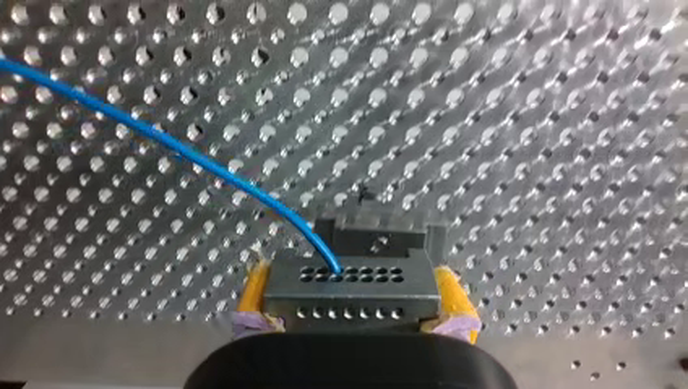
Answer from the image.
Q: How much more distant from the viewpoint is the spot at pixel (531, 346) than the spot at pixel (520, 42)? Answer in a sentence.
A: The gap is 8.6 centimeters.
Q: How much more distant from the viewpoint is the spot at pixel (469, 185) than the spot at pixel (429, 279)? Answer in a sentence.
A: The gap is 14.6 centimeters.
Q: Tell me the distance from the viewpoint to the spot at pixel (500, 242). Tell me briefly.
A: Depth: 29.0 centimeters.
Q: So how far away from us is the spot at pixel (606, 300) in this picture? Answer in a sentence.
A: It's about 30.5 centimeters away.
